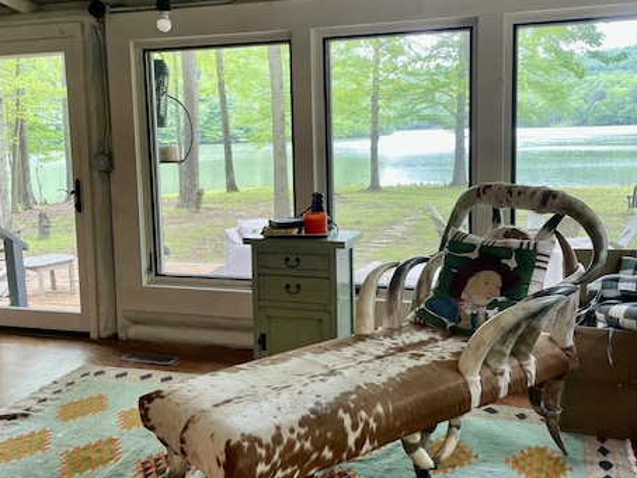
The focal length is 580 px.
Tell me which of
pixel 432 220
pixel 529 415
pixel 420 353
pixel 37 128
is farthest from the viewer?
pixel 37 128

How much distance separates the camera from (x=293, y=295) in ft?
8.81

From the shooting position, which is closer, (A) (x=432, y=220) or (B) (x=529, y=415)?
(B) (x=529, y=415)

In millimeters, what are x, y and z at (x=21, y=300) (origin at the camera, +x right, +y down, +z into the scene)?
(-2059, 424, 4110)

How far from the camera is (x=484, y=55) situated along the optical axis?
291cm

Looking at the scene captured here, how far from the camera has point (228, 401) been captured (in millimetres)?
1593

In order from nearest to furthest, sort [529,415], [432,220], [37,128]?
1. [529,415]
2. [432,220]
3. [37,128]

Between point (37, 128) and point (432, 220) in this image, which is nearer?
point (432, 220)

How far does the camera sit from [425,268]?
8.00 ft

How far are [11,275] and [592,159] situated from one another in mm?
3762

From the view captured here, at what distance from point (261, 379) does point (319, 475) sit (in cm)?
60

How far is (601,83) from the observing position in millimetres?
2860

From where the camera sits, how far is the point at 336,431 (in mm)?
1538

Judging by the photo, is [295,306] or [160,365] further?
[160,365]

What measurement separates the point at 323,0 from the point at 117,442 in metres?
2.37

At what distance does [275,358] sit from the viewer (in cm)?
193

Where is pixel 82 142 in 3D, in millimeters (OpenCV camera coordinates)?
(-1481, -609, 3644)

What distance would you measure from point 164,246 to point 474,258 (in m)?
2.17

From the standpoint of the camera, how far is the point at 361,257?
11.2 feet

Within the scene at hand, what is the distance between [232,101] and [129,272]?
125 cm

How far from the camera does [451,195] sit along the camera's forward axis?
318 cm

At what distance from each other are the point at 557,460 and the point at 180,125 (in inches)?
106

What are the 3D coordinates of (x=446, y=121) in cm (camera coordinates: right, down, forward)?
(70, -64, 312)
